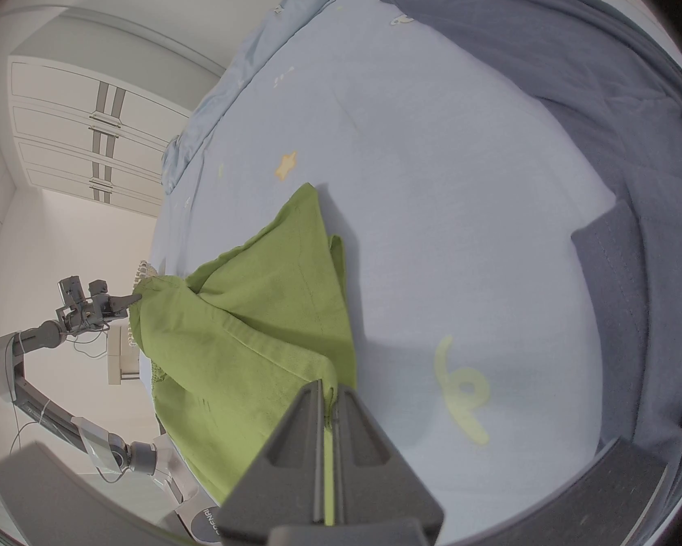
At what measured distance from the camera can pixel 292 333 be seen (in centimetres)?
12.8

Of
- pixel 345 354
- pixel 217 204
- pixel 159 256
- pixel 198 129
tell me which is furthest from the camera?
pixel 159 256

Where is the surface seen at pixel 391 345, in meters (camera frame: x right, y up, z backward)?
(0.026, -0.037, -0.104)

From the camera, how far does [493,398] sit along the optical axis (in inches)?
2.79

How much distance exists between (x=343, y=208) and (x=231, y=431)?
23.1 cm

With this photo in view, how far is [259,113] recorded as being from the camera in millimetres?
283

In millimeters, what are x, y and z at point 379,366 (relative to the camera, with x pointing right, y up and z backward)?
(21, -49, -104)

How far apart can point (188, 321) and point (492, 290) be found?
27.2cm

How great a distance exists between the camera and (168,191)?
29.92 inches

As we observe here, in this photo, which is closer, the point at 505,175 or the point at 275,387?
the point at 505,175

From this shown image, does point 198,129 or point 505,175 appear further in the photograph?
point 198,129

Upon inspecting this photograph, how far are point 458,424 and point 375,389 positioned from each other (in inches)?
1.78

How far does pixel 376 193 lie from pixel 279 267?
8.2 centimetres

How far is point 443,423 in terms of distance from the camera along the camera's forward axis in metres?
0.080

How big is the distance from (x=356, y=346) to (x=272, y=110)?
12.98 inches

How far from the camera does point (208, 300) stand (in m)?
0.183

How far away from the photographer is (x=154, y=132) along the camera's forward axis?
0.883 metres

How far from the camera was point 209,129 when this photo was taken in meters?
0.521

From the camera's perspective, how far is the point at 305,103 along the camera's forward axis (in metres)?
0.203

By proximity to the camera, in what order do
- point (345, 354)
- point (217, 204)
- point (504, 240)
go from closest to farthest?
point (504, 240), point (345, 354), point (217, 204)

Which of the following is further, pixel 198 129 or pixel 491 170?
pixel 198 129

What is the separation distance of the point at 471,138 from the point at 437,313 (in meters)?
0.097

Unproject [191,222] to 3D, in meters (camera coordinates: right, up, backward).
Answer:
(-0.319, 0.111, -0.382)
